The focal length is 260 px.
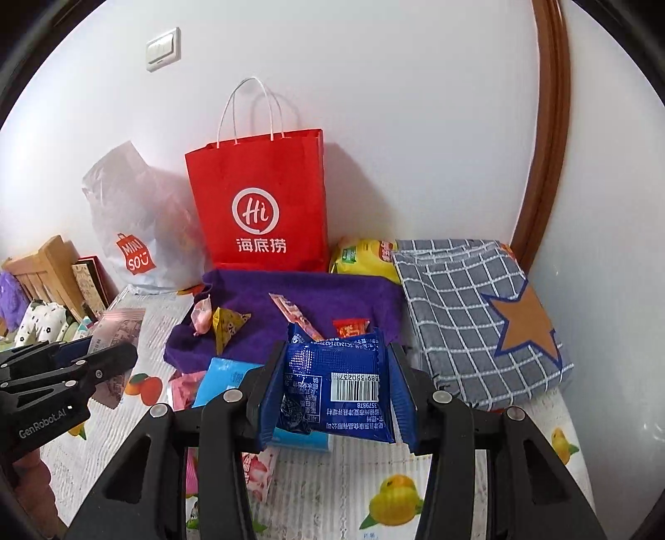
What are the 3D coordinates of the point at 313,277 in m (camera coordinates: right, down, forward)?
(-0.042, -0.008, 0.456)

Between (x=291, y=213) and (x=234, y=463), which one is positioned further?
(x=291, y=213)

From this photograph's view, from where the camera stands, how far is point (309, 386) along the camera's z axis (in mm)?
97

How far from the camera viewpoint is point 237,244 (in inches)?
17.23

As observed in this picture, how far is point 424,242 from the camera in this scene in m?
0.485

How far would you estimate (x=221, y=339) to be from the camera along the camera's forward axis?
346mm

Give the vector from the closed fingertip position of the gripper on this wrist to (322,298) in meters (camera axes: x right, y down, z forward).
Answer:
(-0.027, -0.008, 0.316)

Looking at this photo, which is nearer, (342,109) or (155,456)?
(155,456)

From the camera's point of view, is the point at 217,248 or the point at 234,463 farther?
the point at 217,248

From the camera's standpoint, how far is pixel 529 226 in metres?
0.465

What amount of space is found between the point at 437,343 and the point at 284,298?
244 mm

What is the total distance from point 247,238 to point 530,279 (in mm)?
651

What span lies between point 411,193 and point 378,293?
220 millimetres

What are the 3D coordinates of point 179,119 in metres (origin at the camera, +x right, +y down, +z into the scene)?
(-0.322, -0.334, 0.368)

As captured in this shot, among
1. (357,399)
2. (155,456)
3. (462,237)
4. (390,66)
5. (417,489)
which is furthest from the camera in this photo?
(462,237)

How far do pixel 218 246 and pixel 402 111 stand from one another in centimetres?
42.5

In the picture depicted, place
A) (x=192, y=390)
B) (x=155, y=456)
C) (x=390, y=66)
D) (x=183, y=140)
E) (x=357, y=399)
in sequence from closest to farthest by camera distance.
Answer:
(x=155, y=456) < (x=357, y=399) < (x=192, y=390) < (x=390, y=66) < (x=183, y=140)

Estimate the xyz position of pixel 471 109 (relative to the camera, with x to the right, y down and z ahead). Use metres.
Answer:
(0.259, -0.334, 0.361)

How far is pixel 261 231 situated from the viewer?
1.372ft

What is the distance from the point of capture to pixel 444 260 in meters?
0.458

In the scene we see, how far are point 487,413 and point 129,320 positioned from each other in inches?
8.09

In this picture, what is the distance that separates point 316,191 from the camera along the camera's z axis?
366 millimetres

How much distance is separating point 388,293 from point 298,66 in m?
0.436

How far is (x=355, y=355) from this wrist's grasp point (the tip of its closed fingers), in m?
0.027

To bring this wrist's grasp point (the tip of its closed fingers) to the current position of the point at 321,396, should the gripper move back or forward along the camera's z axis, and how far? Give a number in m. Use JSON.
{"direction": "back", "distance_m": 0.035}

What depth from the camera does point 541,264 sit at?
1.518 feet

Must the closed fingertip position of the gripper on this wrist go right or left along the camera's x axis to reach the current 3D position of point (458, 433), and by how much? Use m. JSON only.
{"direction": "right", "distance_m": 0.031}
